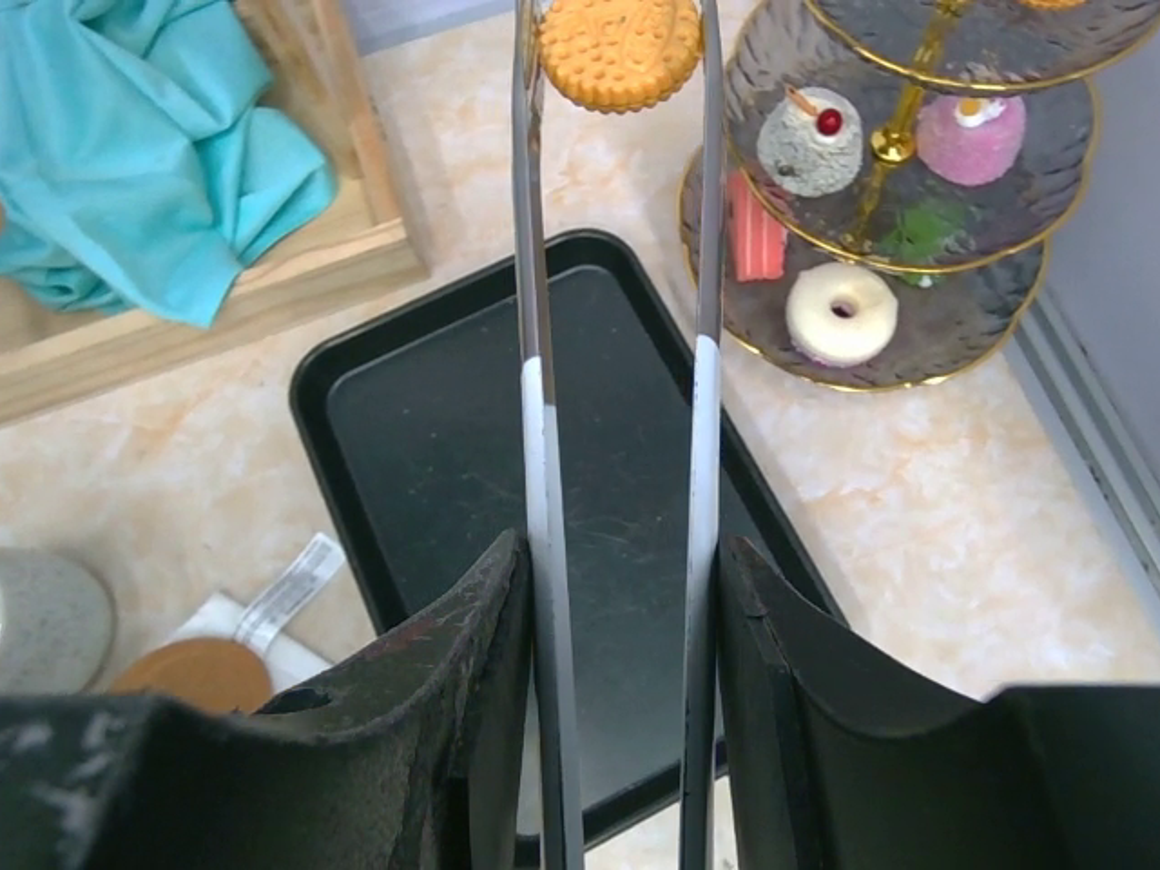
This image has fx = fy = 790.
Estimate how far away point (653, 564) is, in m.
0.478
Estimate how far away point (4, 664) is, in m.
0.390
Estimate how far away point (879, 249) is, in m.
0.404
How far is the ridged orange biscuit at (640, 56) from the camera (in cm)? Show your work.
Actual span: about 3.7 cm
Edges: (542, 56), (698, 56)
Apparent span = 698 - 542 = 156 px
Distance = focal length * actual span / apparent span = 790 * 3.7 / 156 = 18.7 cm
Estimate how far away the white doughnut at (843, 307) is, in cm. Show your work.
Actual span: about 6.7 cm
Edges: (787, 315), (896, 315)
Apparent span = 896 - 787 = 109 px
Distance = focal length * actual span / apparent span = 790 * 6.7 / 109 = 48.6 cm
